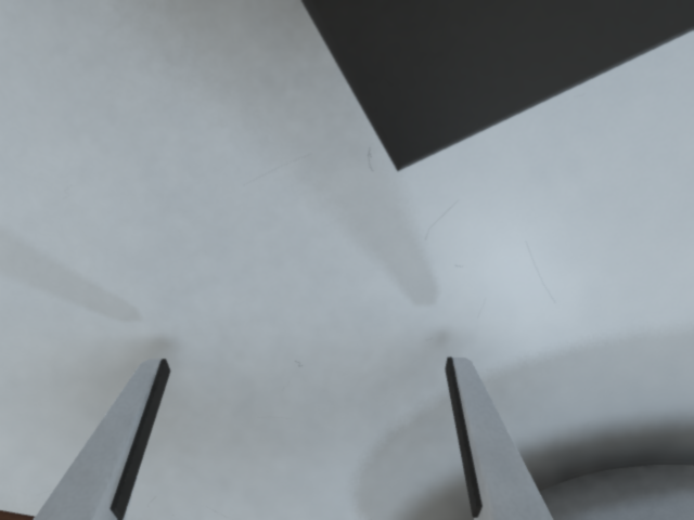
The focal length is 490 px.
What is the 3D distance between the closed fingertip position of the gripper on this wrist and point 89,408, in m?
0.077

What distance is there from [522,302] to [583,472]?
4.36 inches

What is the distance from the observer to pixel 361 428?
0.165m

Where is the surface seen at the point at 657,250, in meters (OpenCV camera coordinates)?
(0.073, -0.002, 0.116)

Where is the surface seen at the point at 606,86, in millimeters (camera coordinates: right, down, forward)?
(46, -31, 88)

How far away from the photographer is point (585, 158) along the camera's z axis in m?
0.098

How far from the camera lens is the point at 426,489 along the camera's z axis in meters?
0.199

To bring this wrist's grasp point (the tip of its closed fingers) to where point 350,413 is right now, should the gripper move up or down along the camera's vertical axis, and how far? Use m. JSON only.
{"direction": "down", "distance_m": 0.023}

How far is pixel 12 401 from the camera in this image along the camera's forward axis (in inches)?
5.77

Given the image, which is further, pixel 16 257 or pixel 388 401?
pixel 388 401

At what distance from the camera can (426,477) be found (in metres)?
0.191

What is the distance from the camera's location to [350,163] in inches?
3.81

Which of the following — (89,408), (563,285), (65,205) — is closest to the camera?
(65,205)

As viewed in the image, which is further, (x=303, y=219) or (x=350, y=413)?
(x=350, y=413)

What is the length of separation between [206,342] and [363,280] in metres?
0.047

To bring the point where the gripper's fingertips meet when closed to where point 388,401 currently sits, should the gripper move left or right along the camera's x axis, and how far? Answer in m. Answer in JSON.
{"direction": "right", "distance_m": 0.023}

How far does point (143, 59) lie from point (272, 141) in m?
0.025

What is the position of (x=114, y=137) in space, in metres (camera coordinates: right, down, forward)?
(-0.043, -0.023, 0.091)

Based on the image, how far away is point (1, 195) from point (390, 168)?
78mm

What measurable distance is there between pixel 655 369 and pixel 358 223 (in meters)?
0.107

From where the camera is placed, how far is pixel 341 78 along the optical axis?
8.5cm

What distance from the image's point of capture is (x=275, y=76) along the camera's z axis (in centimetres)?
8.5

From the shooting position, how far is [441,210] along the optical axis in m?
0.105

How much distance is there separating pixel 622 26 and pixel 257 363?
4.76 inches

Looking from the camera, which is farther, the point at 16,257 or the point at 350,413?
the point at 350,413

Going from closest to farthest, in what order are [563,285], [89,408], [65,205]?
1. [65,205]
2. [563,285]
3. [89,408]

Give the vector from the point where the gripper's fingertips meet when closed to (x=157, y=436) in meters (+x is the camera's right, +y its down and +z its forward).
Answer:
(-0.053, 0.032, 0.040)
